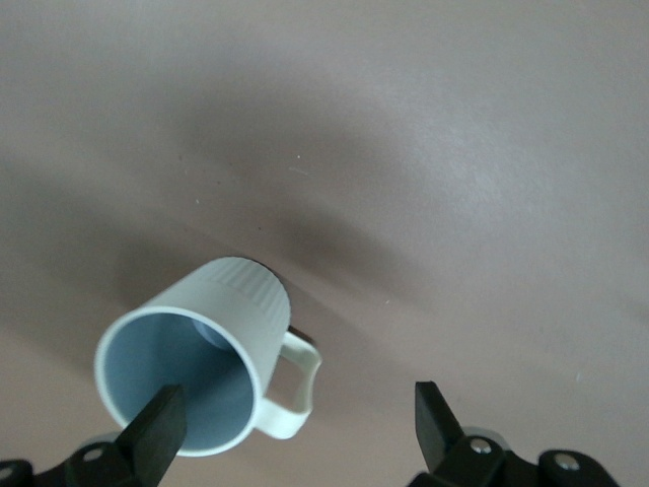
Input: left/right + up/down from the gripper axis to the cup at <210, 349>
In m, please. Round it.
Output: Move the gripper 0.07 m left and 0.03 m down.
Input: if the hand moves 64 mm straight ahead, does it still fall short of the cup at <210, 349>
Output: yes
